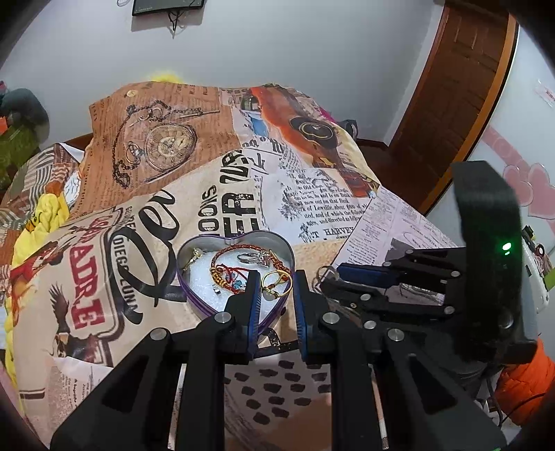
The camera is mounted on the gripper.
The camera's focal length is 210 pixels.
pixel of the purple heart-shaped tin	column 194, row 253
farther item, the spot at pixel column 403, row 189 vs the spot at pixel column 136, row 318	the spot at pixel column 403, row 189
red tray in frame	false
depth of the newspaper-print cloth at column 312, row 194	29 cm
